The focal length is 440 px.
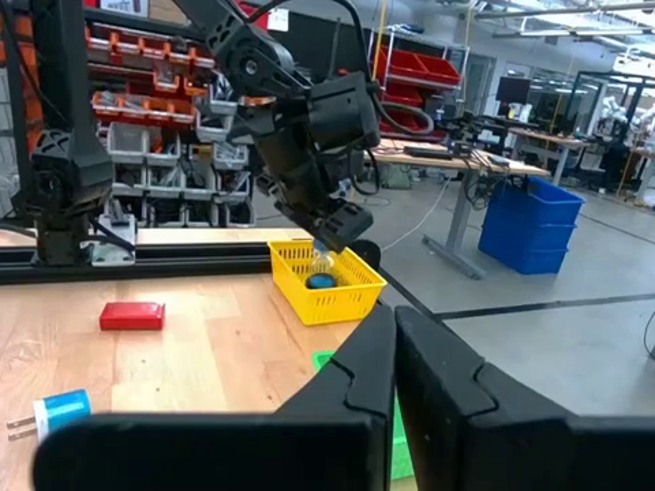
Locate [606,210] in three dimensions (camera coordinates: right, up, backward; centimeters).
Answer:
(311.0, 38.8, -476.9)

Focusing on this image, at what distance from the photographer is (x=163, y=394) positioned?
1.318ft

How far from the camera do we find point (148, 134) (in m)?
2.120

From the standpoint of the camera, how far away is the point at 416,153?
99.83 inches

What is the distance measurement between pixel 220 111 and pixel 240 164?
0.265 m

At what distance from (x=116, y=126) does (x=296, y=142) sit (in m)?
1.917

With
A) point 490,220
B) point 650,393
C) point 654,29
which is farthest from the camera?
point 654,29

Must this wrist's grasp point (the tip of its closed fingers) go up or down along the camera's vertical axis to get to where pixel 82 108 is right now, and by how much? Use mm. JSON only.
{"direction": "up", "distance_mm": 175}

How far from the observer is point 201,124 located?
2068 mm

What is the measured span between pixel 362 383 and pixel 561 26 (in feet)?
19.093

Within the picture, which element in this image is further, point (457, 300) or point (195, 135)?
point (457, 300)

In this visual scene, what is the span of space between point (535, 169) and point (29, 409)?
291.8cm

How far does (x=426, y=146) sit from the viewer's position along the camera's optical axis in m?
2.719

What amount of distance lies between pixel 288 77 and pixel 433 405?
1.377 feet

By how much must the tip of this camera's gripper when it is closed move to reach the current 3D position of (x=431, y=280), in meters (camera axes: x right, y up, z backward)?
(0.629, -0.195, -2.596)

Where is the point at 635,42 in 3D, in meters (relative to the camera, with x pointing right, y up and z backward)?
(3.420, 2.254, -4.739)

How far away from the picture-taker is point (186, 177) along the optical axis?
222.7cm

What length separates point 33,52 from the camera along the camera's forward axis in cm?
48.5

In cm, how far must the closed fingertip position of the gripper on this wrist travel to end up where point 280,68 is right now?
38.3

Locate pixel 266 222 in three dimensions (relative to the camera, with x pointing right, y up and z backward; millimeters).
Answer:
(-417, 156, -3101)

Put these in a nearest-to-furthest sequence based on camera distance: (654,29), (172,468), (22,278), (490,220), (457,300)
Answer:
(172,468) < (22,278) < (457,300) < (490,220) < (654,29)

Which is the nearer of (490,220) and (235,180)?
(235,180)

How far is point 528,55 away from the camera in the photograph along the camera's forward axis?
4.821 metres

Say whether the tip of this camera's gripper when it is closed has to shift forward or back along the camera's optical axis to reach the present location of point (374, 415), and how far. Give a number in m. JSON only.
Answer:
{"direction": "back", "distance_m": 0.053}

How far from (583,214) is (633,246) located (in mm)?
744

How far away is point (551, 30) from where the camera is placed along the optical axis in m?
4.715
